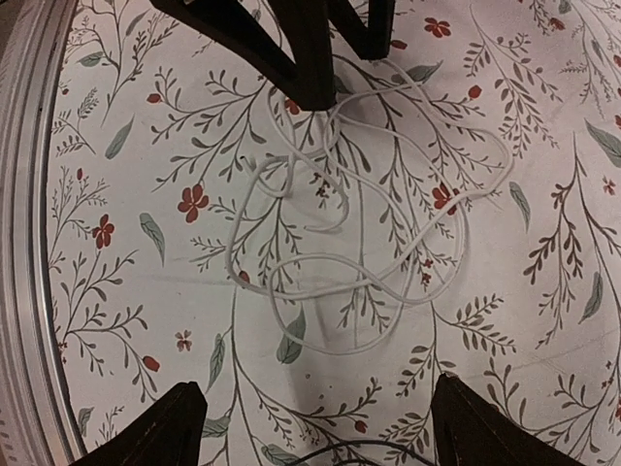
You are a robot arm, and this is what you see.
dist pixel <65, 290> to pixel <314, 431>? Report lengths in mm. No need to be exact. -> 168mm
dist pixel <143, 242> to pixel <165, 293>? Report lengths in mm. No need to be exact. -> 31mm
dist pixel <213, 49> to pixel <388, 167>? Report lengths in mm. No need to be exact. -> 129mm
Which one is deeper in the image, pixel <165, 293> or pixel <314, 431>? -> Pixel <165, 293>
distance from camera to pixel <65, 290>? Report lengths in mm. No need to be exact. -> 165mm
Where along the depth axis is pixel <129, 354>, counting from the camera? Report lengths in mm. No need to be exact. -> 152mm
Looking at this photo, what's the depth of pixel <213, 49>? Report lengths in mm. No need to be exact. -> 176mm
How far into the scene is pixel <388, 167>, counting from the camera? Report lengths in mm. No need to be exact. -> 149mm
